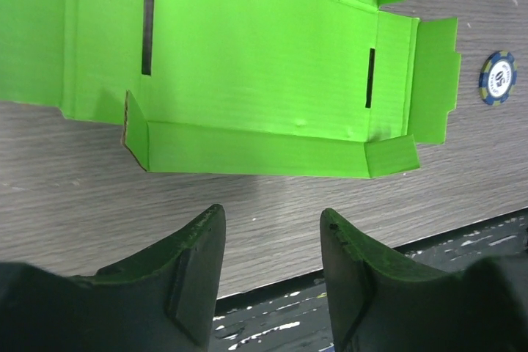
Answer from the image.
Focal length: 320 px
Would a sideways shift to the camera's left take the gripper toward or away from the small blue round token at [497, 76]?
away from
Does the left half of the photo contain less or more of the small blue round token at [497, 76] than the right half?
less
